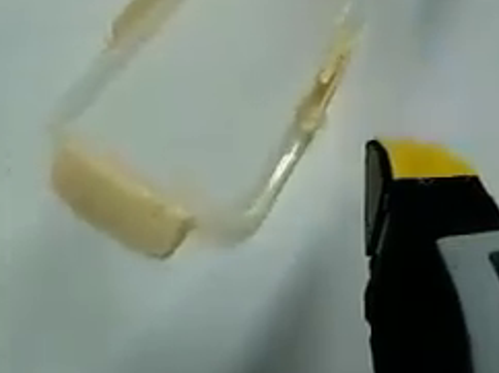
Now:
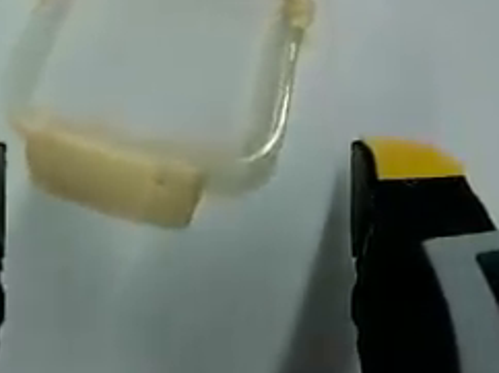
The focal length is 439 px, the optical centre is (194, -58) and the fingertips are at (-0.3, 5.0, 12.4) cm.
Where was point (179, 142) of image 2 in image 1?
[180, 188]
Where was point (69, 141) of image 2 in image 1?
[90, 163]
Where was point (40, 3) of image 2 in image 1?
[103, 53]
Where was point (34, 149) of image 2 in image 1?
[61, 162]
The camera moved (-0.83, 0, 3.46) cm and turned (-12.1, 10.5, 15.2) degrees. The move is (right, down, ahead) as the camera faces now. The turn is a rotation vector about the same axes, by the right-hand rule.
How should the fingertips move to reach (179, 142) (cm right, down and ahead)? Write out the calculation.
Match in image 1: (180, 188)
Lens distortion: too large to triangulate
Estimated depth ≈ 14.3 cm
Right of the camera ≈ -0.5 cm
Down from the camera ≈ 7.0 cm
Offset = (right, down, depth) − fingertips = (-0.5, 7.0, 14.3) − (-0.3, 5.0, 12.4) = (-0.2, 2.0, 1.9) cm
Between the fingers? no
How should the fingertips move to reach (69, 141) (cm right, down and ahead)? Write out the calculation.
Match in image 1: (90, 163)
Lens distortion: too large to triangulate
Estimated depth ≈ 13.5 cm
Right of the camera ≈ -4.3 cm
Down from the camera ≈ 6.8 cm
Offset = (right, down, depth) − fingertips = (-4.3, 6.8, 13.5) − (-0.3, 5.0, 12.4) = (-4.0, 1.8, 1.1) cm
Between the fingers? maybe
